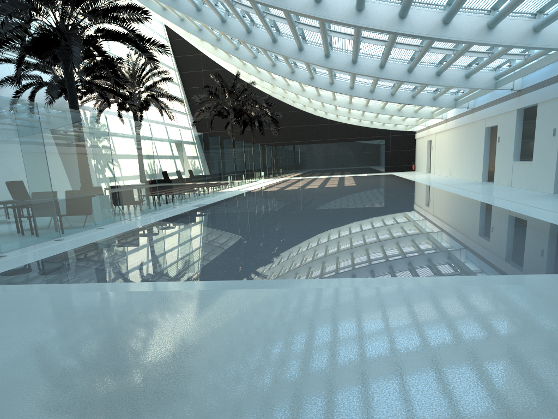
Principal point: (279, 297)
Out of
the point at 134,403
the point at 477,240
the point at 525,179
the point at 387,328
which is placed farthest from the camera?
the point at 525,179

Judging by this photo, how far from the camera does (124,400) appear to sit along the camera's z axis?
2.73 metres

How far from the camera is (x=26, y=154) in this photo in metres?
8.96

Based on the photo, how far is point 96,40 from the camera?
1222 centimetres

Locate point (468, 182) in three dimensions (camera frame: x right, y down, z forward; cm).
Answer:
(845, -513, 2113)

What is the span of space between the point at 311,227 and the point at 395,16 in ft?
17.0

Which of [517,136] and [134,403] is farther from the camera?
[517,136]

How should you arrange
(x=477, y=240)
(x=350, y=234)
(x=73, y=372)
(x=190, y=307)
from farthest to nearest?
(x=350, y=234)
(x=477, y=240)
(x=190, y=307)
(x=73, y=372)

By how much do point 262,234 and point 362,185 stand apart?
16073 mm

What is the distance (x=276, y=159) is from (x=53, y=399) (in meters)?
39.6

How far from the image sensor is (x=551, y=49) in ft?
34.2

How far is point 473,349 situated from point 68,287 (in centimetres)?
460

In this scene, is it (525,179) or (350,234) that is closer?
(350,234)

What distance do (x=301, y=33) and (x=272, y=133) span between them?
75.2ft

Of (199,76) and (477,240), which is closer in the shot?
(477,240)

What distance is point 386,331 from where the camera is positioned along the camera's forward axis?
358cm

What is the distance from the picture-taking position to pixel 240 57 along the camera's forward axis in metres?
22.4

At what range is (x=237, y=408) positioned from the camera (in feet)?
8.44

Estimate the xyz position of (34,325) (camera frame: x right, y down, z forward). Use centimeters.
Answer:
(-216, 24, 420)

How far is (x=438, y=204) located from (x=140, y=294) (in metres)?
10.2

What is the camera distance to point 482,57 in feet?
43.6

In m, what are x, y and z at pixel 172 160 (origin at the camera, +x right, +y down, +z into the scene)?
(-3.71, -4.80, 16.55)

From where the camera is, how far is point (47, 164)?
31.4ft
